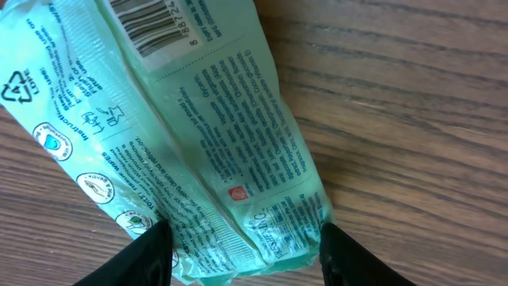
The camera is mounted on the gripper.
1. my fingertips and the green wipes pack, less than 0.13 m apart?
Yes
